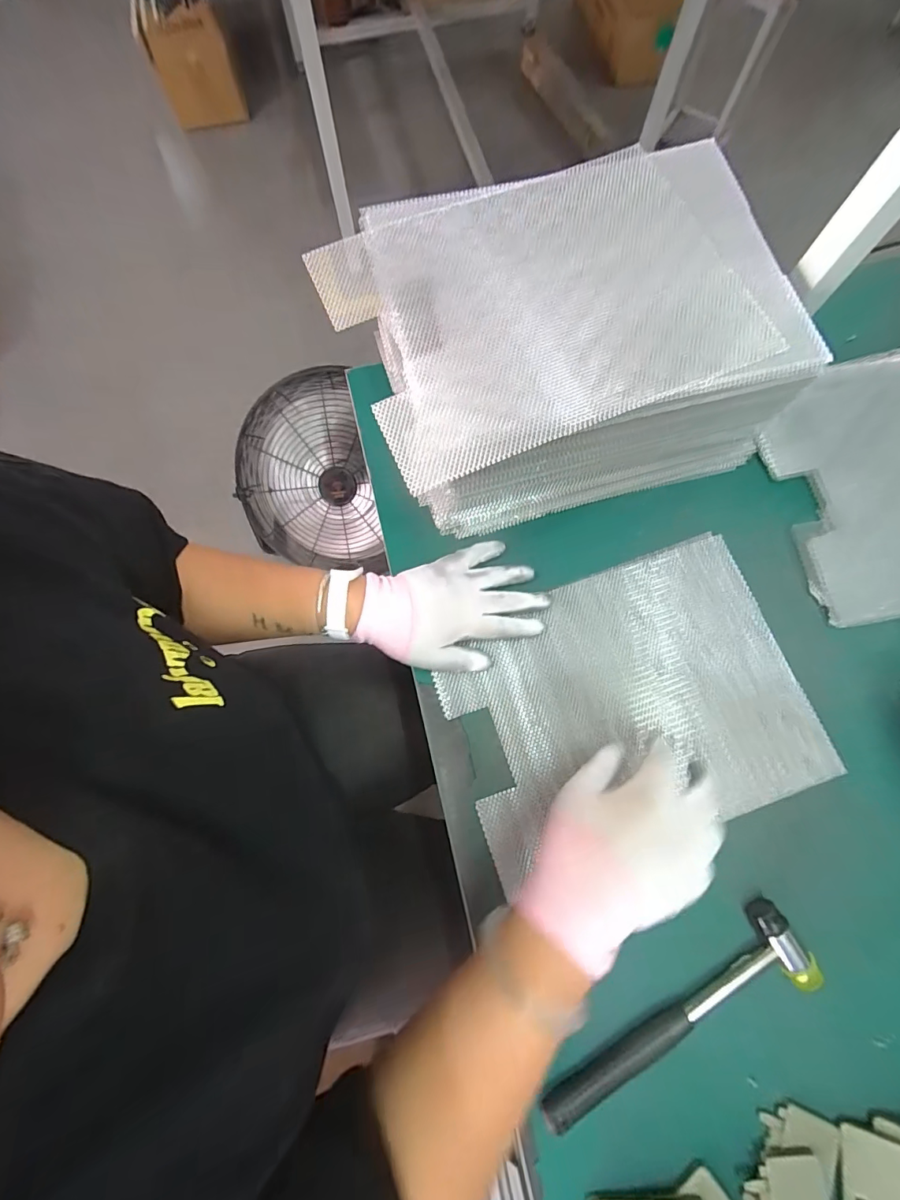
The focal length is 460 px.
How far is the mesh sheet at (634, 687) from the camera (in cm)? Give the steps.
Endpoints: (477, 814), (806, 694)
Real span ≈ 33.0 cm
Span in the image = √((806 − 477)² + (814 − 694)²) = 350 px
Distance = focal length × real span / span in the image = 460 × 33.0 / 350 = 43.4 cm
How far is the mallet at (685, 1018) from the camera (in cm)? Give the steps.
Endpoints: (540, 1110), (811, 954)
Real span ≈ 24.5 cm
Span in the image = √((811 − 540)² + (1110 − 954)²) = 313 px
Distance = focal length × real span / span in the image = 460 × 24.5 / 313 = 36.0 cm
